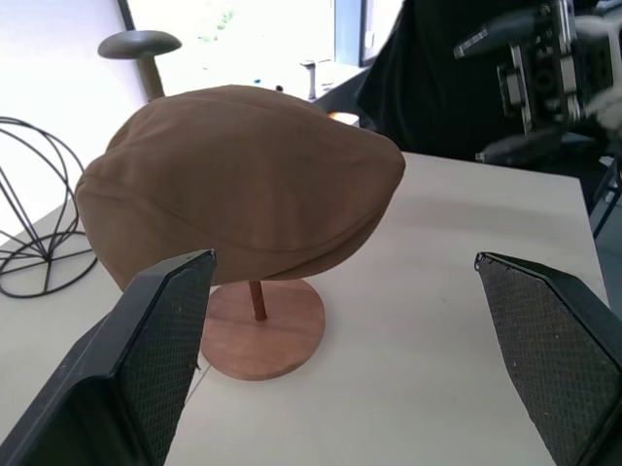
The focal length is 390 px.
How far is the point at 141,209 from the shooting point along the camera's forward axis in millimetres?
232

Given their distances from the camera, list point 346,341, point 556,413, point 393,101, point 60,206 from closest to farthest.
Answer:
1. point 556,413
2. point 346,341
3. point 60,206
4. point 393,101

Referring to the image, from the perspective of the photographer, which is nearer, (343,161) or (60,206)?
(343,161)

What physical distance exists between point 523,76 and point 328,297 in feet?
0.958

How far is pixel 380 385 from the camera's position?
36.2 cm

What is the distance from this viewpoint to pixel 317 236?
25.5 cm

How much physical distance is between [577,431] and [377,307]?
375 mm

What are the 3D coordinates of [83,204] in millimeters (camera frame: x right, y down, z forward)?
(-141, -19, 237)

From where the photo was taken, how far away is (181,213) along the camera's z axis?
0.237m

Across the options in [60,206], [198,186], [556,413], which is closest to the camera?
[556,413]

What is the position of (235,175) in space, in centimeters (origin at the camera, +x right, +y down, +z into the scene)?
(-4.8, -3.8, 24.5)

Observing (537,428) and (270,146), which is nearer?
(537,428)

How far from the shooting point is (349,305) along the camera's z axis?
1.443 feet

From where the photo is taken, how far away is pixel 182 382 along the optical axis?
0.260 feet

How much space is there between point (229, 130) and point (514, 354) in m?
0.213

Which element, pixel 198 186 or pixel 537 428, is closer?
pixel 537 428

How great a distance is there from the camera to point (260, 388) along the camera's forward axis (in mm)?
364

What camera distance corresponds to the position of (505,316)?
9.0 centimetres

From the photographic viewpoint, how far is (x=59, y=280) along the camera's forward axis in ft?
1.651

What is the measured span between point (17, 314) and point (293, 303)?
0.336 metres

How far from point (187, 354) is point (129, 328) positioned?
2.2 centimetres

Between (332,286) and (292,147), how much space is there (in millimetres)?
242

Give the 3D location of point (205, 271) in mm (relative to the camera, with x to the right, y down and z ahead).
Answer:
(-26, 9, 97)
